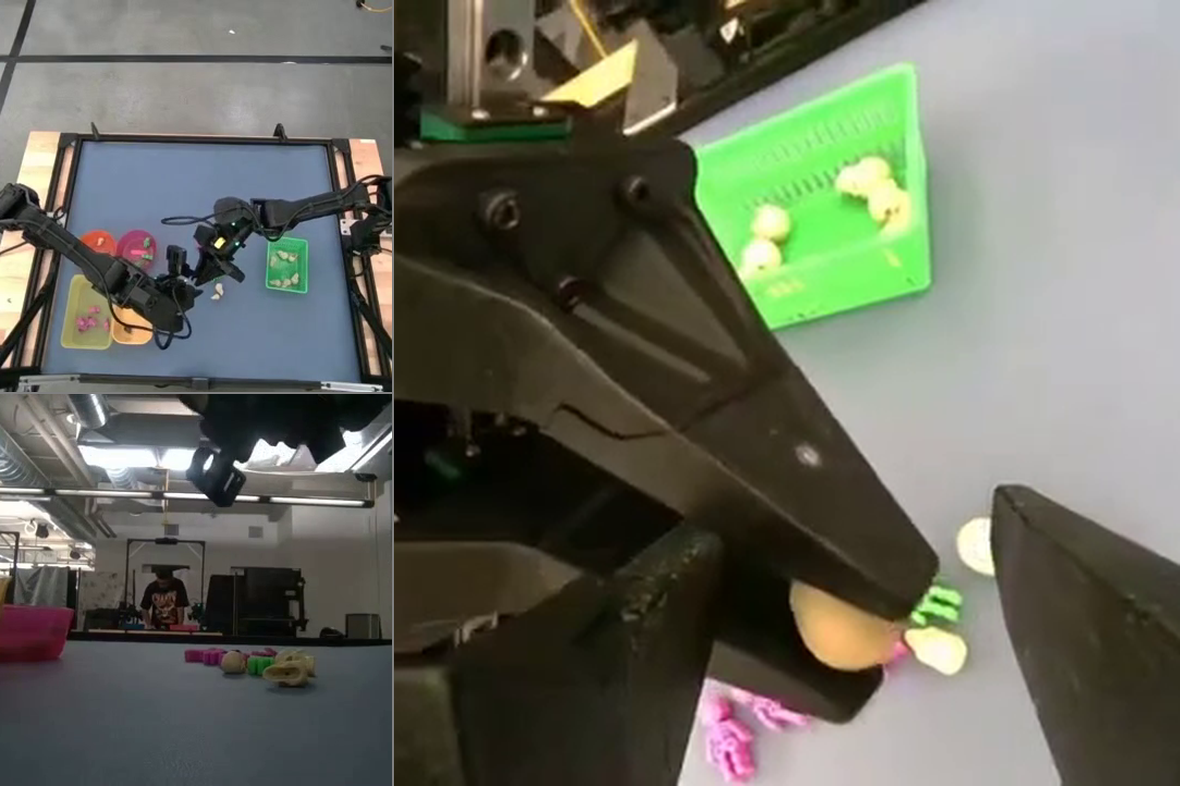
Query: From this vantage point, how far off is the round cream trinket seen at (836, 630)? A rough figure will do.
Result: around 9 centimetres
